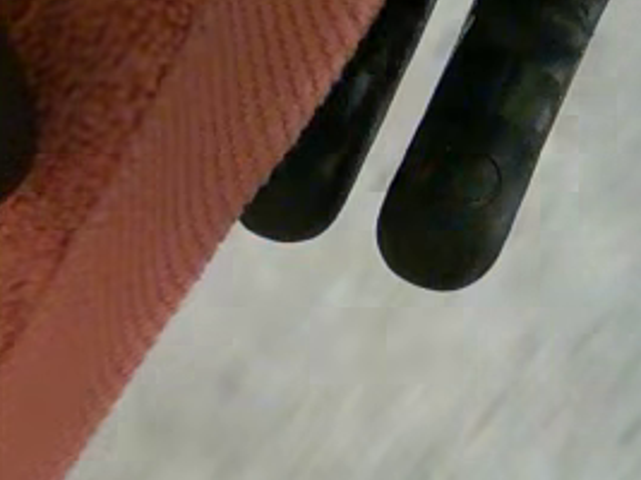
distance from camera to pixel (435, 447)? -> About 61.5 cm.
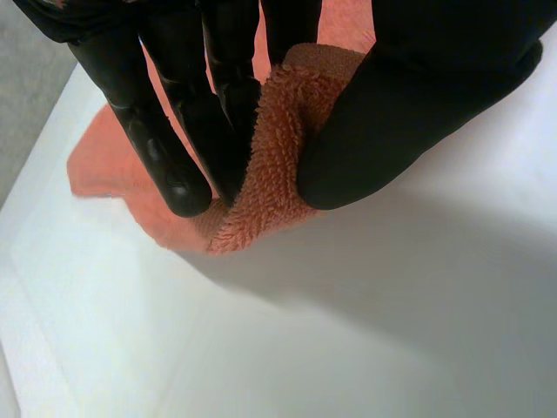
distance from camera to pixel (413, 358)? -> About 12.5 cm.
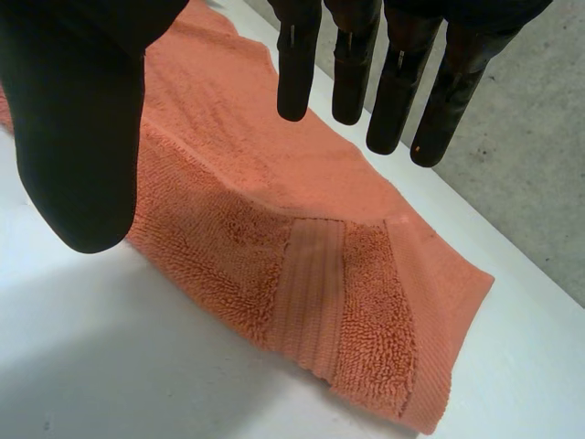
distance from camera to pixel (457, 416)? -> About 20.2 cm.
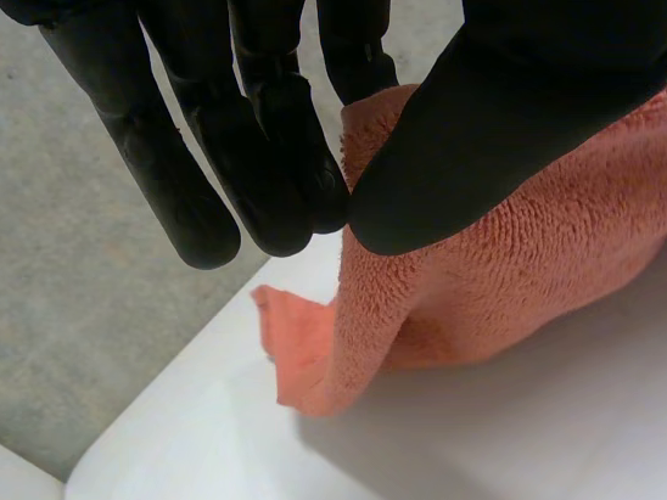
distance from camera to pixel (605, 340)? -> About 24.2 cm.
